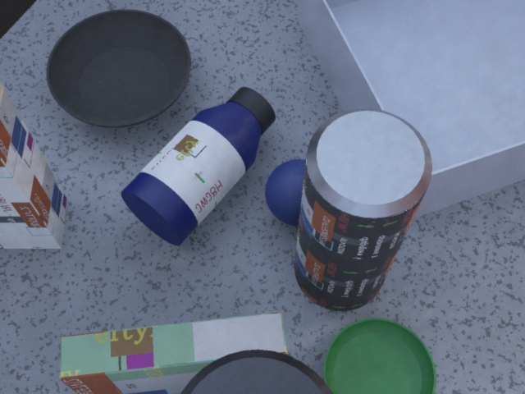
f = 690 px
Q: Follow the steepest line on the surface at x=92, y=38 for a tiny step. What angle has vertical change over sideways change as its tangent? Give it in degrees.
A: 49 deg.
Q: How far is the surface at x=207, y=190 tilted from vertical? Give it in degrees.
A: 32 deg.
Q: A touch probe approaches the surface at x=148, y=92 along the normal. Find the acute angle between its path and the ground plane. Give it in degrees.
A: 90 deg.
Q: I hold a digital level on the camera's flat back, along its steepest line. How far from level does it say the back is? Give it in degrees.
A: 27 deg.
